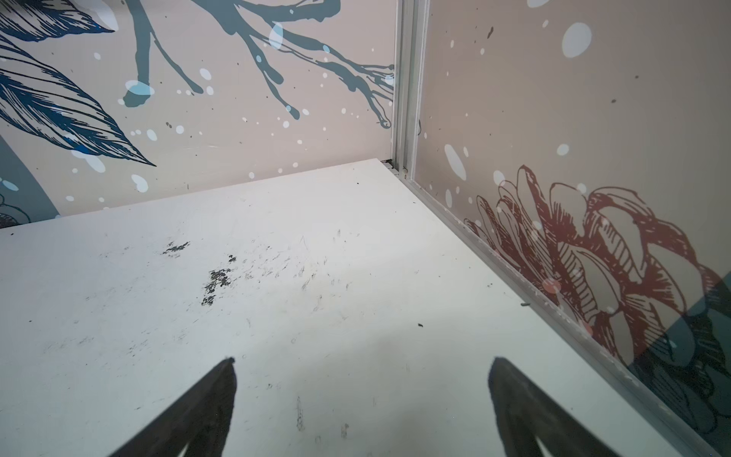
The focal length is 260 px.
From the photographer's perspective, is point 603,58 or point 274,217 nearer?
point 603,58

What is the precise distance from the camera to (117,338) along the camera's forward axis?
0.227 metres

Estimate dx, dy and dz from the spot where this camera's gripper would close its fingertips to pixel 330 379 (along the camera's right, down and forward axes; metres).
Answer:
(-0.026, 0.060, 0.102)

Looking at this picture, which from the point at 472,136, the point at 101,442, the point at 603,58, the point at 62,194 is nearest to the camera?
the point at 101,442

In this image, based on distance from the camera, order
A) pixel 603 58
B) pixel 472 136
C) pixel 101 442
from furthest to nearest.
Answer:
1. pixel 472 136
2. pixel 603 58
3. pixel 101 442

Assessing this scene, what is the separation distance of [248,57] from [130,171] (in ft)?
0.808

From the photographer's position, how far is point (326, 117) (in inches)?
18.23

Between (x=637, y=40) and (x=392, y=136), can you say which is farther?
(x=392, y=136)

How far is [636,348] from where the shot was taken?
233 mm

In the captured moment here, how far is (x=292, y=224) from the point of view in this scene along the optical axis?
35.4 cm

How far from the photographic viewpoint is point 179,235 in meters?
0.340

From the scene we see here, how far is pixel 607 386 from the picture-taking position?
19.1 cm

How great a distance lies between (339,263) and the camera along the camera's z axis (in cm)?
29.3

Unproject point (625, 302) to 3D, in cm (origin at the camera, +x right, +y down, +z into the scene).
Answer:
(23.6, 6.4, 23.0)

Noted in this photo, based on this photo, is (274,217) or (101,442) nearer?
(101,442)

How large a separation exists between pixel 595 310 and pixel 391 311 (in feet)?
0.681

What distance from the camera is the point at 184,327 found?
23.5 centimetres

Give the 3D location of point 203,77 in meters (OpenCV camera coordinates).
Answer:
(-0.235, -0.203, 0.376)

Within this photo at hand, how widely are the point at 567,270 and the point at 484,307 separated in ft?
0.363

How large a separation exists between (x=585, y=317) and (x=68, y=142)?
68.3 cm

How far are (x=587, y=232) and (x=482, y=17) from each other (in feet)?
0.811

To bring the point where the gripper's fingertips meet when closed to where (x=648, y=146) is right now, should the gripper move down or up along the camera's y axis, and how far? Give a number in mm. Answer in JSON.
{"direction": "up", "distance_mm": 105}

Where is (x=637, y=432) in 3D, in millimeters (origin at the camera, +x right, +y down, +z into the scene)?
(181, 127, 169)

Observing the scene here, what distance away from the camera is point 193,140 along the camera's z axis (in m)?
0.410

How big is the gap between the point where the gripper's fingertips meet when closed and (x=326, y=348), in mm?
134

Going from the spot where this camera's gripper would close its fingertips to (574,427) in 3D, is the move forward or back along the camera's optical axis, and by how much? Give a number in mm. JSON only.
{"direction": "back", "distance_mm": 31}

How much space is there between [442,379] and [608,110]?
23.8 centimetres
